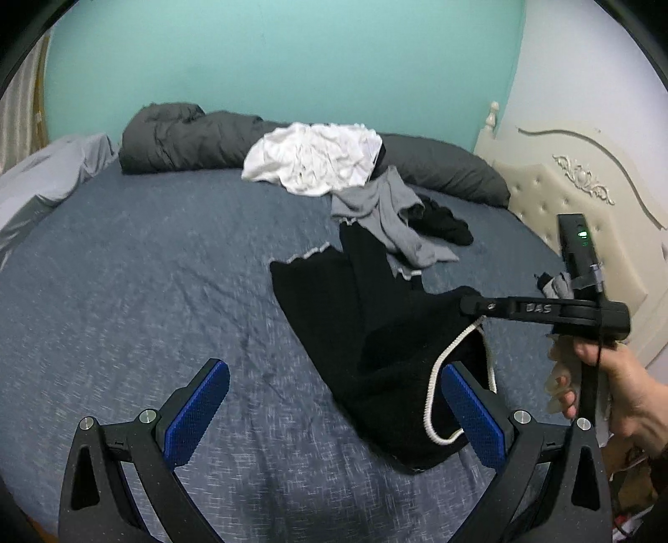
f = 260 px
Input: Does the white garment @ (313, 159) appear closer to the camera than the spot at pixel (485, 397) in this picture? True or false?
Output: false
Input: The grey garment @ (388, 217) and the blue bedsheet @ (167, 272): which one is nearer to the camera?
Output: the blue bedsheet
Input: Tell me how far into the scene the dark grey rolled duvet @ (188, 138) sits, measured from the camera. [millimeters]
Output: approx. 674 millimeters
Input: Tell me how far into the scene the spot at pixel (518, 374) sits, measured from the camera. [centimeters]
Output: approx. 38.9 centimeters
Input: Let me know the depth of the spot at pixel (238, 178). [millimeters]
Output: approx. 755 millimeters
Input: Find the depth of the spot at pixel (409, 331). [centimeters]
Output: approx. 28.2 centimeters
